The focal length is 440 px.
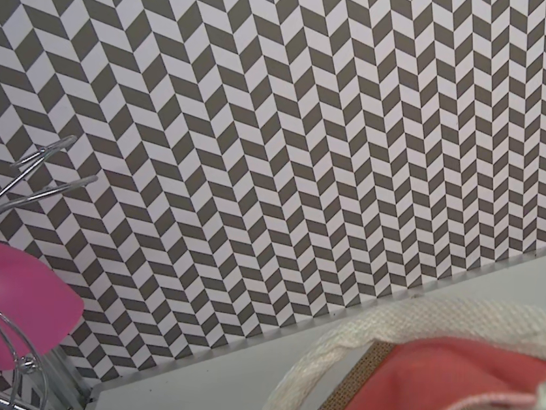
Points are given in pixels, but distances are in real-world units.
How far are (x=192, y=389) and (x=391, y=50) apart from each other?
47.0cm

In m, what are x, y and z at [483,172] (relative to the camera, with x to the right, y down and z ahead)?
(0.293, -0.042, 0.556)

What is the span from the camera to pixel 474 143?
1.762ft

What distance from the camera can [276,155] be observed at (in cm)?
54.3

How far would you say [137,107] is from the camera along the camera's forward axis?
511mm

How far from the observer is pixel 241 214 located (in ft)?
1.90

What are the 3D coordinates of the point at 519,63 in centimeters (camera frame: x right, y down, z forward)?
(30.9, -16.8, 49.0)

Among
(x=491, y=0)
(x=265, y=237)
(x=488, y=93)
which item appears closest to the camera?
(x=491, y=0)

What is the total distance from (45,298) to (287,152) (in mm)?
272

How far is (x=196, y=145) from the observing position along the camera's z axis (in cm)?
53.5

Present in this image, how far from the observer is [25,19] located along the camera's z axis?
46.5 cm

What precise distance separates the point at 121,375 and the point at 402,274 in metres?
0.42

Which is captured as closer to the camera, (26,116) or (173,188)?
(26,116)

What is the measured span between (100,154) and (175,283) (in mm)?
182

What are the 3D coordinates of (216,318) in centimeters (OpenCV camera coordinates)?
(-6.9, 15.0, 65.1)

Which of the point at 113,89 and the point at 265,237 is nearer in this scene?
the point at 113,89

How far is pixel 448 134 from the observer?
0.53m

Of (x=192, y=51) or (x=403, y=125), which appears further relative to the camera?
(x=403, y=125)

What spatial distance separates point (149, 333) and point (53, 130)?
0.28m

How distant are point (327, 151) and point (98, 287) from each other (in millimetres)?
329

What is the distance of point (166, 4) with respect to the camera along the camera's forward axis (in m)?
0.46

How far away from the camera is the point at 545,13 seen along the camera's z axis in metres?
0.46

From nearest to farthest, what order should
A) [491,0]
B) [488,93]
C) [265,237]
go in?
1. [491,0]
2. [488,93]
3. [265,237]
